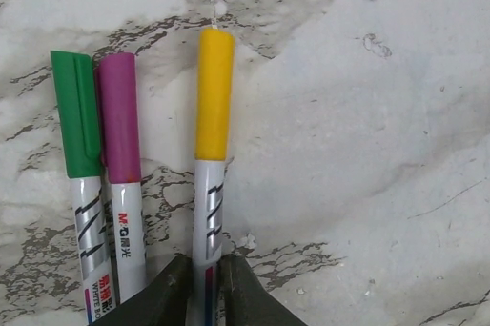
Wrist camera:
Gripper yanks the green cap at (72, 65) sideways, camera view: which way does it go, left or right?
Right
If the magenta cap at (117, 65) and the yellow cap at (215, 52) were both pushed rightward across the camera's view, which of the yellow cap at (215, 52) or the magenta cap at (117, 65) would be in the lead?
The yellow cap
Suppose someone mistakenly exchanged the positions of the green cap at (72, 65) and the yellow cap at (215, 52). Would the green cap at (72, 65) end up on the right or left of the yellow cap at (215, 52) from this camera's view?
Right
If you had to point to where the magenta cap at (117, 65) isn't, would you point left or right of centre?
Right
